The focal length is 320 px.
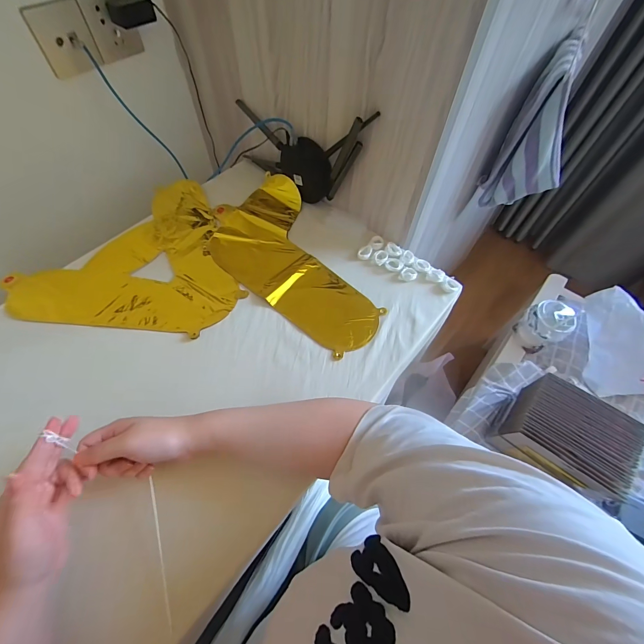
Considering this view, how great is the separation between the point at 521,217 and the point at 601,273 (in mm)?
428

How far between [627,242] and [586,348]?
84.8 cm

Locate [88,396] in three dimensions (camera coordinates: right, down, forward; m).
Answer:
(-0.339, 0.108, 0.455)

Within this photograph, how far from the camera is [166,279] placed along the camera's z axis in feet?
1.842

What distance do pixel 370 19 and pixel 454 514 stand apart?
537 mm

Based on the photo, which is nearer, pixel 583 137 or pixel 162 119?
pixel 162 119

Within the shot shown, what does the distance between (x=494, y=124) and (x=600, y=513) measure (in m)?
0.675

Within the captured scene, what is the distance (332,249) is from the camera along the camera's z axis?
604 millimetres

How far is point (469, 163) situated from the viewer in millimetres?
649

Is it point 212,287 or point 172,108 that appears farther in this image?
point 172,108

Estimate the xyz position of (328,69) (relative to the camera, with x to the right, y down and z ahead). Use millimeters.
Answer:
(8, -378, 486)

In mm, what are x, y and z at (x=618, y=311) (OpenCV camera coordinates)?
(705, -24, 771)

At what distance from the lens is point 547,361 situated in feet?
2.837

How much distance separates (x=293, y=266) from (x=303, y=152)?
22.9 centimetres

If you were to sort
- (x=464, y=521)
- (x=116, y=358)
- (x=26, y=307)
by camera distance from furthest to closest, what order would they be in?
(x=26, y=307) > (x=116, y=358) > (x=464, y=521)

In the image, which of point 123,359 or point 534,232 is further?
point 534,232

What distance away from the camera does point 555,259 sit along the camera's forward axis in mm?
1572

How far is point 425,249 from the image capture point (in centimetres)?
80.7

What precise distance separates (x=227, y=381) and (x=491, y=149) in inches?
29.05

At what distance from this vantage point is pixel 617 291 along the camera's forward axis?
800mm

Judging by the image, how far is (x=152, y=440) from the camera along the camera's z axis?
33.7 cm

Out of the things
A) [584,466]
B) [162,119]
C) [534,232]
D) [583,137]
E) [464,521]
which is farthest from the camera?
[534,232]

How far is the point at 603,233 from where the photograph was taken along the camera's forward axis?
139.0 cm
